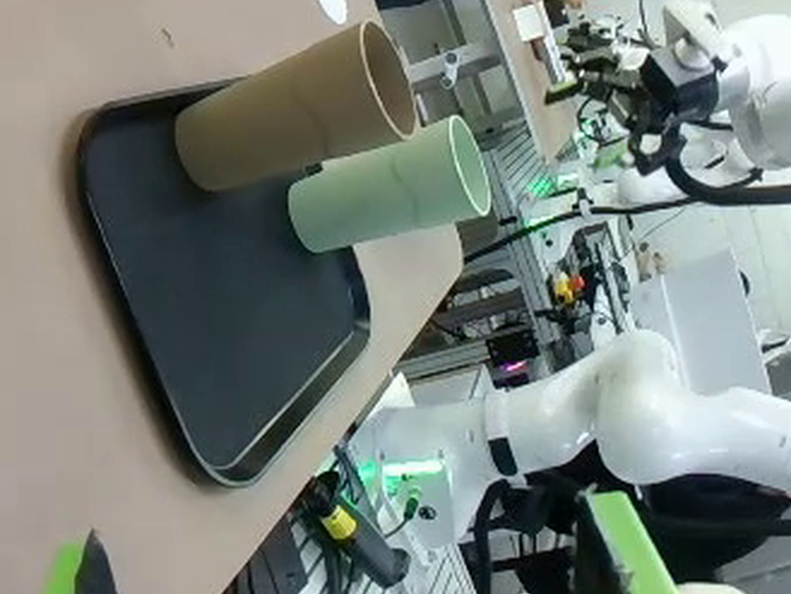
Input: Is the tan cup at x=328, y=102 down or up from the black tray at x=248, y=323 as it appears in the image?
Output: up
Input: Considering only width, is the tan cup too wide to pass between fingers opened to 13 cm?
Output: Nope.
